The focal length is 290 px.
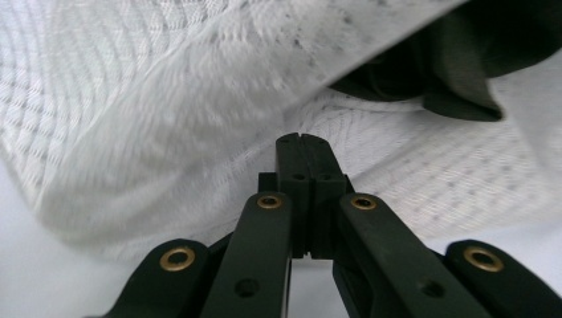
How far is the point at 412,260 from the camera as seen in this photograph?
56 mm

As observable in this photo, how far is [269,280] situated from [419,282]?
2.7 centimetres

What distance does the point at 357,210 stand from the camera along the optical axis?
7.4 centimetres

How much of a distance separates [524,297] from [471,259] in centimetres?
1.0

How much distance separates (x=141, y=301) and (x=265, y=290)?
22 mm

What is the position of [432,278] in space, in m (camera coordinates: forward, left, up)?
(0.050, -0.027, -0.021)

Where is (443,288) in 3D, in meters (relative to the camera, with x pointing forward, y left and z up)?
(0.048, -0.027, -0.022)

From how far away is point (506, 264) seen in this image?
2.24 inches

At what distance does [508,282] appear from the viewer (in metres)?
0.05

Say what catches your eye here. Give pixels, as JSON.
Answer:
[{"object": "dark garment", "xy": [438, 65]}]

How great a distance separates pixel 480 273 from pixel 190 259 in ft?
0.19

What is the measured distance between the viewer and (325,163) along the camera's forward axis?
92 mm

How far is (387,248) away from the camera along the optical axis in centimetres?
6.0

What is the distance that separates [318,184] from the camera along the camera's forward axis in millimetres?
83

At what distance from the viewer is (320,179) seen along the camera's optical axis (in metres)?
0.08
